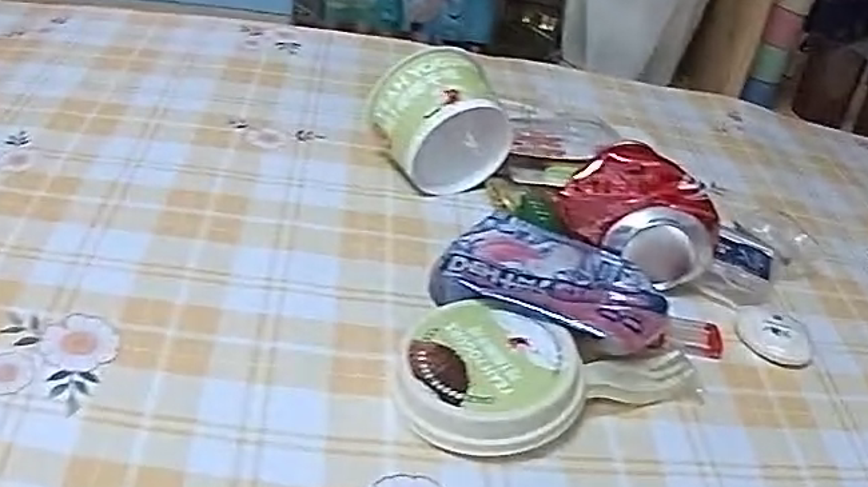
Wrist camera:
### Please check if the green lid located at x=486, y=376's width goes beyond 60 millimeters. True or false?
True.

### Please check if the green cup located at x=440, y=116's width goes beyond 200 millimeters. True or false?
False.

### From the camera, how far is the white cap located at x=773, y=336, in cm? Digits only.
44.8

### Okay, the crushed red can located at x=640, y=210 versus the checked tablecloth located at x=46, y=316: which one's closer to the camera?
checked tablecloth

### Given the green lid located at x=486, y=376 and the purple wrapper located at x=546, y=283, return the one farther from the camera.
purple wrapper

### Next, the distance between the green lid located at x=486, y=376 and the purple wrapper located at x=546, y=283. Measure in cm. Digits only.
8.2

